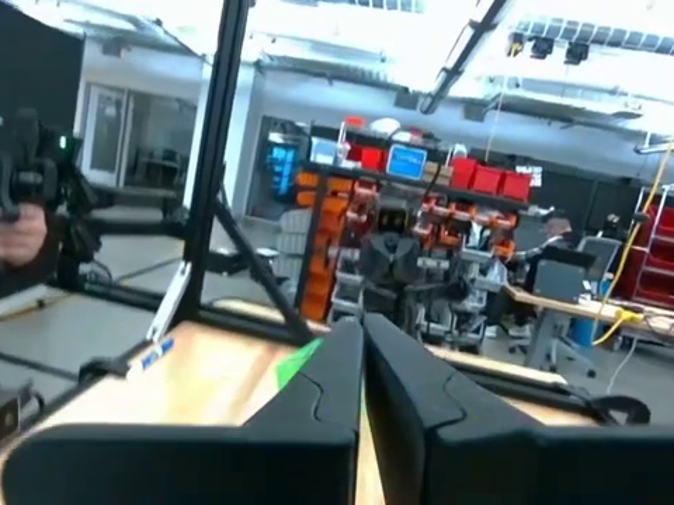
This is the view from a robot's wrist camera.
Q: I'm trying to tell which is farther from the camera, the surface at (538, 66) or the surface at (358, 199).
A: surface at (538, 66)
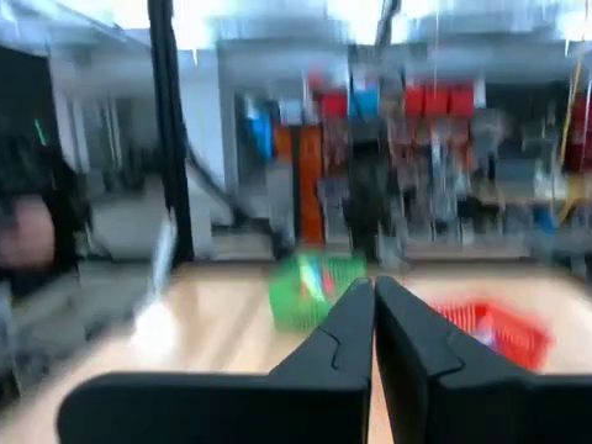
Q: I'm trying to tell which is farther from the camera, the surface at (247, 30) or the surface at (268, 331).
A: surface at (247, 30)
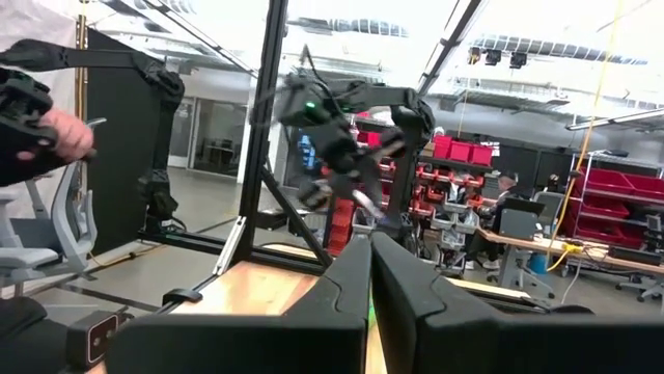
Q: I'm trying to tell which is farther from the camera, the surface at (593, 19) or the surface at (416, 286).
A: surface at (593, 19)
